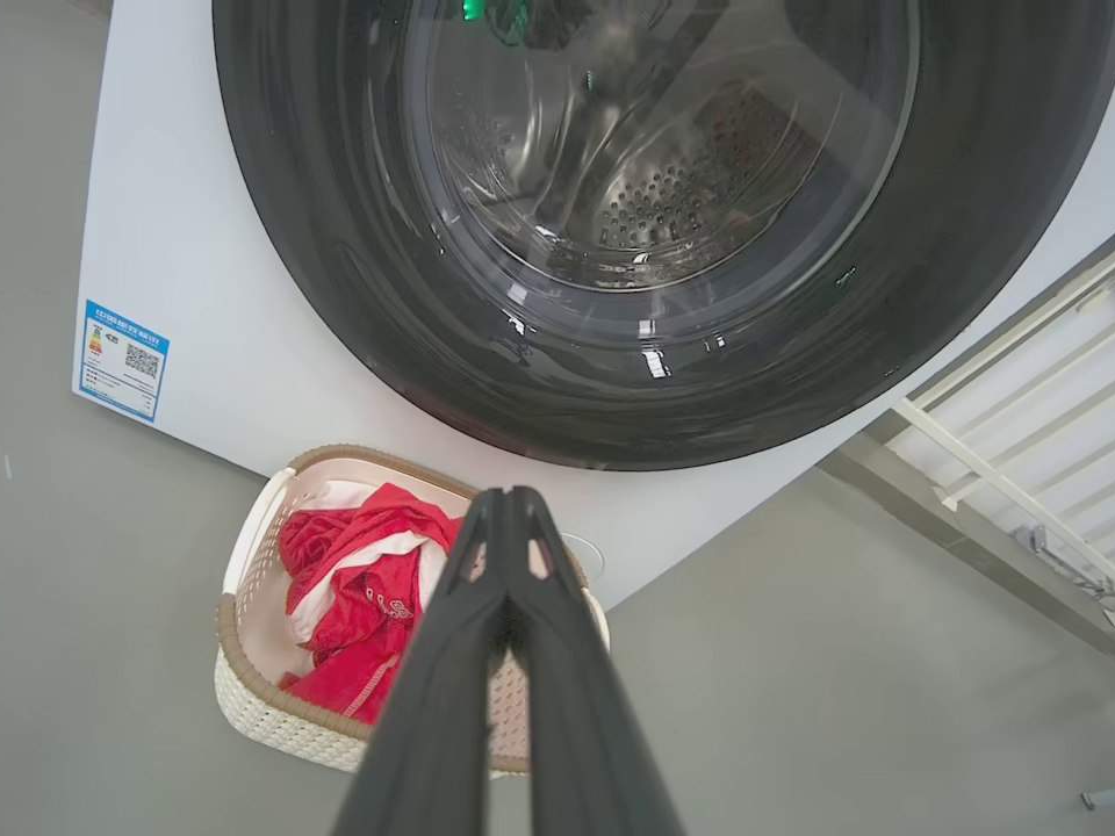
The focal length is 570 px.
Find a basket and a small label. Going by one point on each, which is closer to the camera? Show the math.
Basket: at (270, 715), depth: about 33.4 cm
Small label: at (124, 352), depth: about 49.0 cm
Comparison: 33.4 < 49.0
Closer: basket
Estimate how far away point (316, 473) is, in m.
0.476
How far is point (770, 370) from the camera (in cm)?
40.5
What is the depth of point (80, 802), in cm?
36.0
